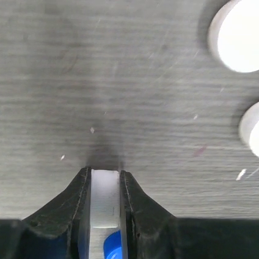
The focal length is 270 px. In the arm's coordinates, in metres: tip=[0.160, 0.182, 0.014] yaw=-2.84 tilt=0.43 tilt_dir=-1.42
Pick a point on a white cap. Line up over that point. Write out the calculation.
White cap: pixel (105, 199)
Where the gripper would land: (105, 176)
Offset right in the image ≈ 0.000 m
Offset up in the image ≈ -0.014 m
Image right, in the arm's axes = (cos(yaw), sin(yaw)) = (cos(-2.84), sin(-2.84)) = (-0.955, -0.297)
Image up, in the arm's axes = (-sin(yaw), cos(yaw)) = (0.297, -0.955)
Move = offset right × image right + offset up × image up = 0.000 × (-0.955, -0.297) + (-0.014) × (0.297, -0.955) = (-0.004, 0.013) m
New position = tip + move = (0.160, 0.182) + (-0.004, 0.013) = (0.156, 0.195) m
Length of the move = √((-0.004)² + 0.013²) = 0.014 m
Lined up already (within 0.02 m)? 0.014 < 0.02, so yes
